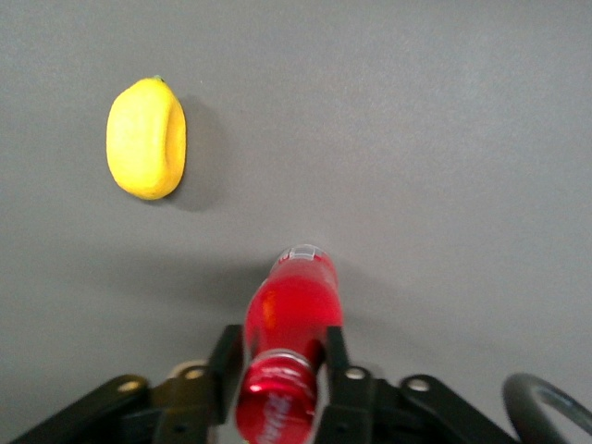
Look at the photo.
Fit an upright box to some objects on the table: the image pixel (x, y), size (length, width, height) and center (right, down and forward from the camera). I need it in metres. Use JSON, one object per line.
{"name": "yellow lemon", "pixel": [146, 124], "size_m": [0.080, 0.040, 0.051], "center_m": [-0.102, -0.058, 0.255]}

